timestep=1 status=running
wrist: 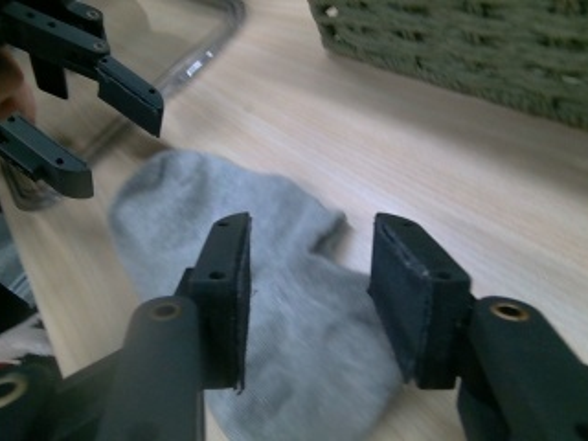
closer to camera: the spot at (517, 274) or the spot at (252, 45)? the spot at (517, 274)
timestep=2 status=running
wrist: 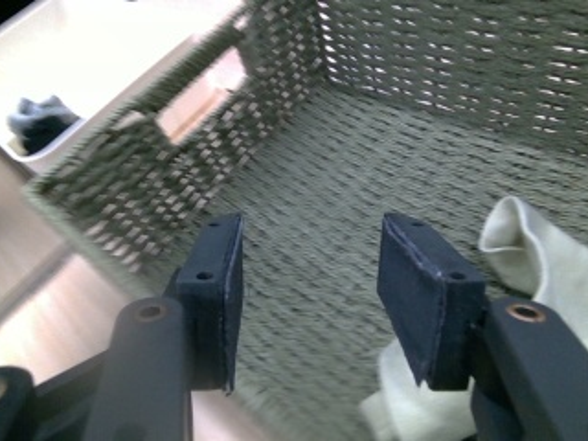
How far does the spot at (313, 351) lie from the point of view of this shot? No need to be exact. 0.24 m
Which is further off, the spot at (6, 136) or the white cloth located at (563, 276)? the spot at (6, 136)
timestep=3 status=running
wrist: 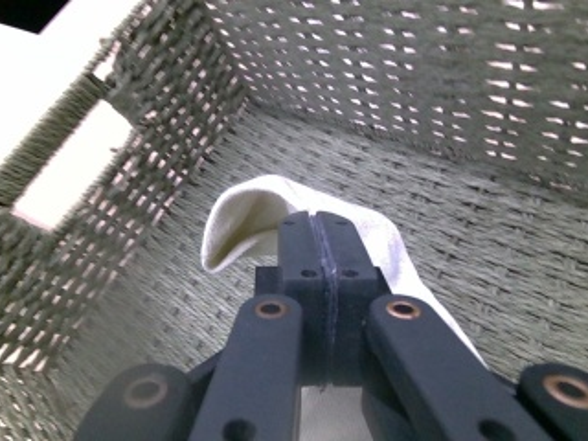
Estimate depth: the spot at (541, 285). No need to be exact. 0.19 m
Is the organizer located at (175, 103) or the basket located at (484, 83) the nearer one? the basket
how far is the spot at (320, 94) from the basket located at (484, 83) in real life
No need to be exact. 0.11 m
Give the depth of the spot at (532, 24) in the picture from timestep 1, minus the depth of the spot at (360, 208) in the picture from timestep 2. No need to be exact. -0.17 m
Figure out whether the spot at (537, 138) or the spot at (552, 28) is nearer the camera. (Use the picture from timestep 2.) the spot at (552, 28)
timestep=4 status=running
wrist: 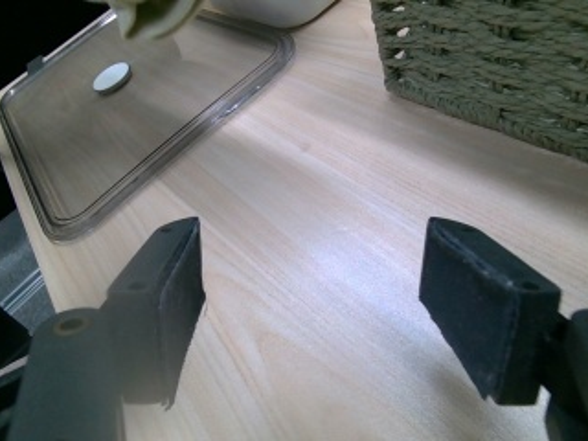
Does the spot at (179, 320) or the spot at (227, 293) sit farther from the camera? the spot at (227, 293)
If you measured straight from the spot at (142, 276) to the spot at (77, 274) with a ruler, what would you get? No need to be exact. 0.16 m
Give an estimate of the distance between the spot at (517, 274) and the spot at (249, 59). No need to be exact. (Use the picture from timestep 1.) 0.19 m
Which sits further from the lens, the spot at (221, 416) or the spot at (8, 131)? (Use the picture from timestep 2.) the spot at (8, 131)
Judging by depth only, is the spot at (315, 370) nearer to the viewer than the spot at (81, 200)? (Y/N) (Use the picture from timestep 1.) Y
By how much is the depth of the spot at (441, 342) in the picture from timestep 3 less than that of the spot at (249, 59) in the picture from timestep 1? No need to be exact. 0.17 m
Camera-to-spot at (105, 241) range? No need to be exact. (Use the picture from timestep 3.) 0.26 m
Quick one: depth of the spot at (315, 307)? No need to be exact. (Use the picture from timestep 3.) 0.08 m
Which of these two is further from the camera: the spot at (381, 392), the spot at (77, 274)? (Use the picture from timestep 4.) the spot at (77, 274)
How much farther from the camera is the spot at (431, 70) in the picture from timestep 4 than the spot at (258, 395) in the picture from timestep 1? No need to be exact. 0.07 m
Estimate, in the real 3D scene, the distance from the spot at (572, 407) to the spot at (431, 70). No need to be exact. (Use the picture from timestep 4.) 0.15 m
